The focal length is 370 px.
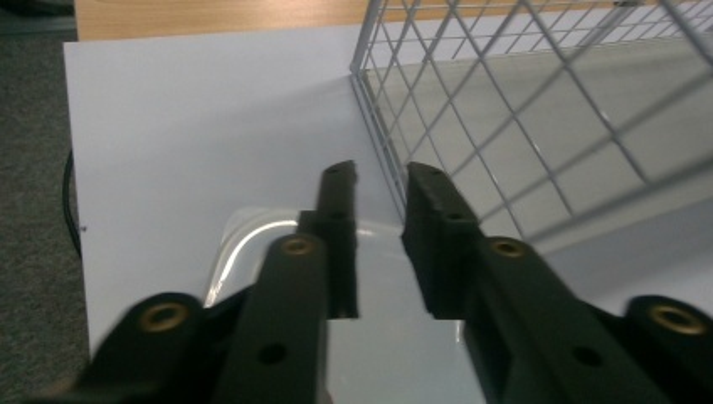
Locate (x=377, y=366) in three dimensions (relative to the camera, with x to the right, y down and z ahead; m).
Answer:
(0.011, 0.086, 0.190)

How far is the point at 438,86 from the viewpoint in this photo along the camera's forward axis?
26.4 centimetres

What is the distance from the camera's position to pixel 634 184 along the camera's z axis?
26.8 cm

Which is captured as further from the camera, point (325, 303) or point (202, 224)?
point (202, 224)

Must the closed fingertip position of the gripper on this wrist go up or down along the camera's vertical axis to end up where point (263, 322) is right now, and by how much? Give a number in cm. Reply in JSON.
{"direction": "down", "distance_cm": 2.4}

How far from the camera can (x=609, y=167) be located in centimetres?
26.9

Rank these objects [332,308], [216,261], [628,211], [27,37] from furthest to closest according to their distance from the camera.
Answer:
[27,37] > [628,211] > [216,261] > [332,308]

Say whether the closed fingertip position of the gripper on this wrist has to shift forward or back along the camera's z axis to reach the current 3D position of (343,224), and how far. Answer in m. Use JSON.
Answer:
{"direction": "back", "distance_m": 0.024}

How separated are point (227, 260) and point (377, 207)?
0.298 feet

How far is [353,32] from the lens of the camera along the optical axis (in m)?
0.28

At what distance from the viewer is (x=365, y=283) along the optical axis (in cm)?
20.6

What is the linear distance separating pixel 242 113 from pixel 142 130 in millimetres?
57

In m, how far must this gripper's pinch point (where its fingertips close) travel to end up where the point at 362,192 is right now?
0.12

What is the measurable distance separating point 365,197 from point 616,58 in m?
0.27

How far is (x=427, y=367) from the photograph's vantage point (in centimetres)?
19.6

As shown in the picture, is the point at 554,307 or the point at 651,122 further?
the point at 651,122

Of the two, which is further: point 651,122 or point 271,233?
point 651,122

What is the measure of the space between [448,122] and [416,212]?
0.17 m

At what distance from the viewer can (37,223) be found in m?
0.79

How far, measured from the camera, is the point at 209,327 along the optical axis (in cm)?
6.4

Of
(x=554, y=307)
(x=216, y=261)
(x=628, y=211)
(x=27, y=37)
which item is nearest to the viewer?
(x=554, y=307)

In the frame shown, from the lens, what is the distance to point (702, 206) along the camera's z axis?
291 millimetres

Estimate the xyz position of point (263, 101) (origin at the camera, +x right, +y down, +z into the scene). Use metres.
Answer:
(-0.060, -0.064, 0.233)

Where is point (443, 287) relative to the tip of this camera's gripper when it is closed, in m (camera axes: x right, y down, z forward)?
(0.016, 0.025, -0.020)

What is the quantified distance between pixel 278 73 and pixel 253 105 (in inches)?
1.22

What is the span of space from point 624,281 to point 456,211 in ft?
0.76

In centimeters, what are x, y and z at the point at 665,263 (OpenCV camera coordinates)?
(22.3, 4.4, 26.2)
